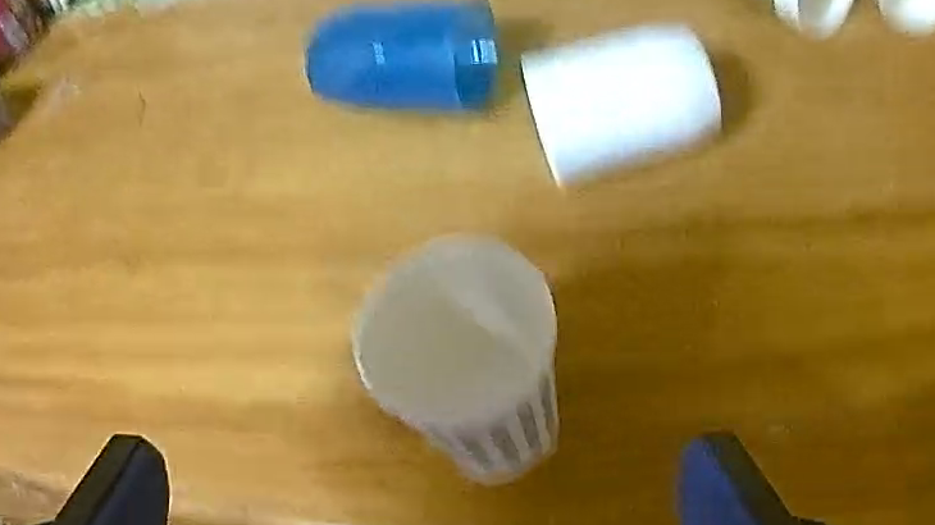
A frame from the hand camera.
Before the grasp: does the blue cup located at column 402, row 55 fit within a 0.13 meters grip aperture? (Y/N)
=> Y.
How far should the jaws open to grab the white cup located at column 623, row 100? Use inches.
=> 2.6 inches.
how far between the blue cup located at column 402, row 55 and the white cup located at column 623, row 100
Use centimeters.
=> 12.8 centimeters.
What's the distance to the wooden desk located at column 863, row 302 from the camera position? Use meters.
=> 0.318 meters.
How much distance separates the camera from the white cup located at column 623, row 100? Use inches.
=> 14.7 inches.
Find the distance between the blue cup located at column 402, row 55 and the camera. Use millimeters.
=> 433 millimeters.
